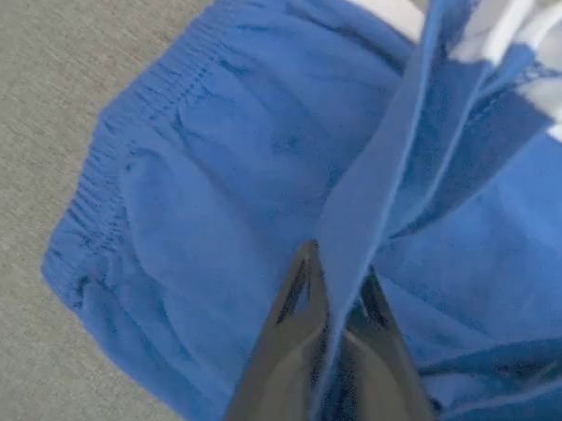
Operator: Where along the depth axis is the point at (504, 220), counting from the camera?
A. 0.14 m
B. 0.05 m
C. 0.08 m
Robot: A
Operator: Find the depth of the point at (182, 359).
A. 0.15 m
B. 0.29 m
Robot: A
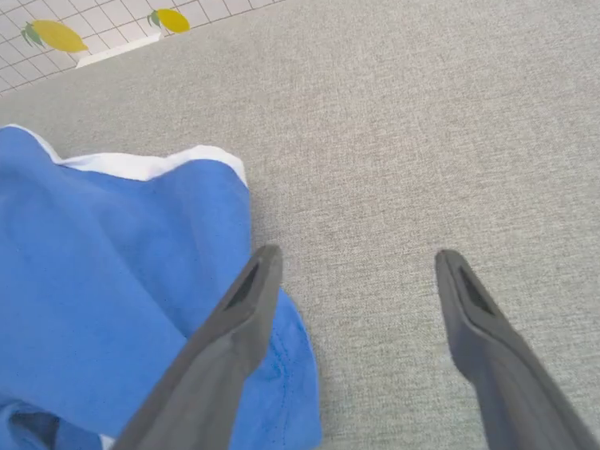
Operator: Where along the depth axis is the point at (141, 305), counting from the camera?
A. 0.12 m
B. 0.16 m
Robot: B
Operator: Find the depth of the point at (142, 7).
A. 0.84 m
B. 1.51 m
C. 2.74 m
D. 4.96 m
Robot: A
